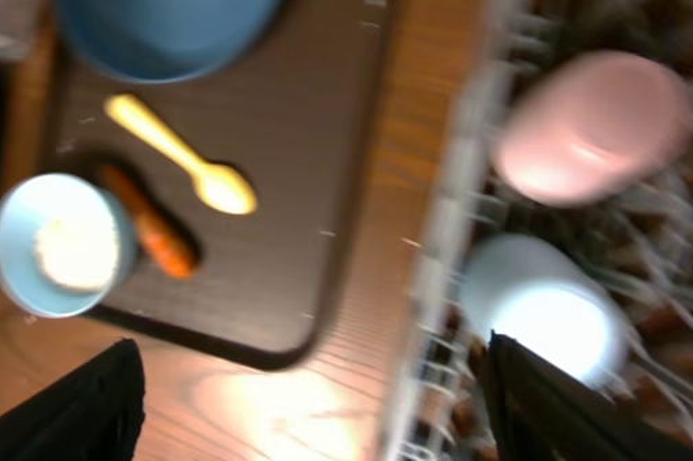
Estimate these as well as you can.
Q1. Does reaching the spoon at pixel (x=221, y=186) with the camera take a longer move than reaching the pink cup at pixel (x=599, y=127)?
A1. Yes

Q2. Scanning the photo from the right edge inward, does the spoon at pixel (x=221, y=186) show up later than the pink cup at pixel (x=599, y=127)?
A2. Yes

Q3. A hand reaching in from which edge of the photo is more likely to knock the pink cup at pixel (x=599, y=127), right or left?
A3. Right

